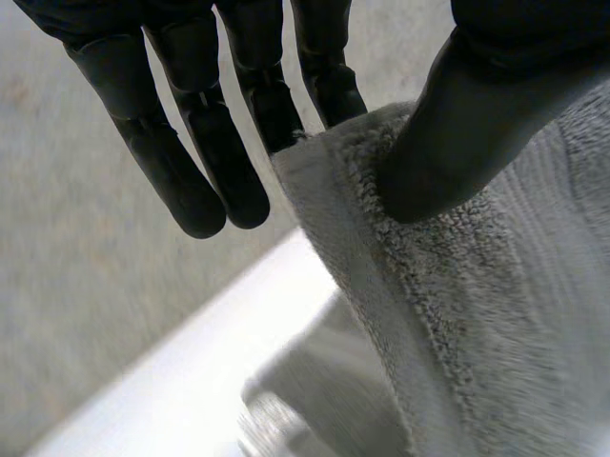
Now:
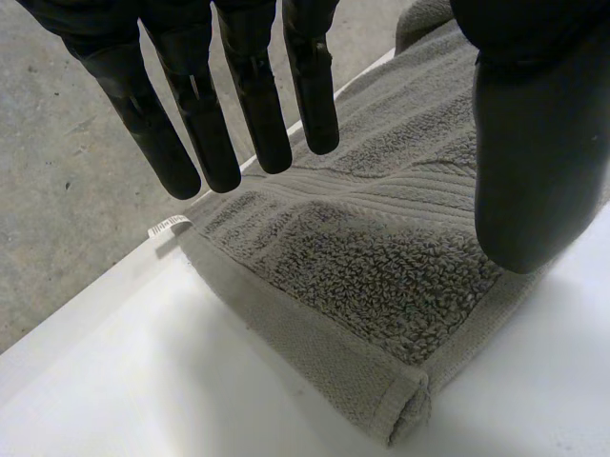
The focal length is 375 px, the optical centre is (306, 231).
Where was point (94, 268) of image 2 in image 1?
[193, 308]
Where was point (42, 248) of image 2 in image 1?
[162, 295]
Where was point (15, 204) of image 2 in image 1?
[149, 266]
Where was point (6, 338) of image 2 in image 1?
[140, 353]
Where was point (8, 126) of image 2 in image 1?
[147, 216]
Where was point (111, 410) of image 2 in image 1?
[232, 398]
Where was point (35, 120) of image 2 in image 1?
[163, 211]
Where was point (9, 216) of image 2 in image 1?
[145, 274]
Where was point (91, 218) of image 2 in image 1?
[192, 274]
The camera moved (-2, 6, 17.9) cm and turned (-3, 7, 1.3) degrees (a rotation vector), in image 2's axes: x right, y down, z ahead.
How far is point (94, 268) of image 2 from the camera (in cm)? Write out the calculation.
Match in image 1: (193, 308)
Lens distortion: small
With the camera's turn undone = (193, 308) rotated by (3, -7, -1.3) degrees = (144, 294)
Shift in x = 144 - 94 = 50 px
Pixels from centre = 144 - 306 = -162 px
Depth = (focal length * move right - pixels from centre * move ahead) / shift = (375 * (-2) - (-162) * 17.9) / 50 = (-750 - (-2899.8)) / 50 = 2149.8 / 50 = 43.0 cm
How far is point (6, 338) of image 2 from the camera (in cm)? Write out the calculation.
Match in image 1: (140, 353)
Lens distortion: small
With the camera's turn undone = (140, 353) rotated by (3, -7, -1.3) degrees = (88, 343)
Shift in x = 88 - 6 = 82 px
Pixels from centre = 88 - 306 = -218 px
Depth = (focal length * move right - pixels from centre * move ahead) / shift = (375 * (-2) - (-218) * 17.9) / 82 = (-750 - (-3902.2)) / 82 = 3152.2 / 82 = 38.4 cm
